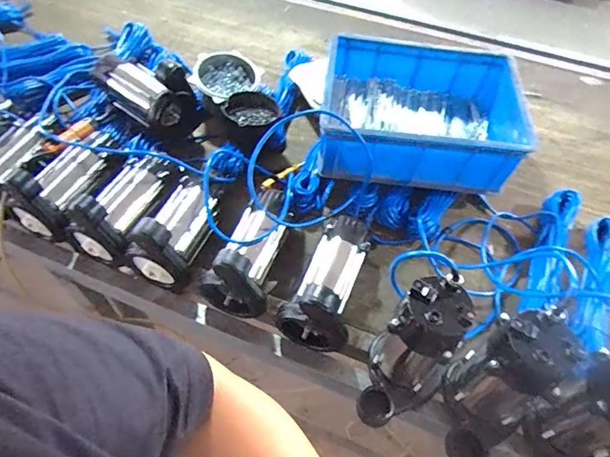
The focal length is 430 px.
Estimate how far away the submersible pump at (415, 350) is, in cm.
62.9
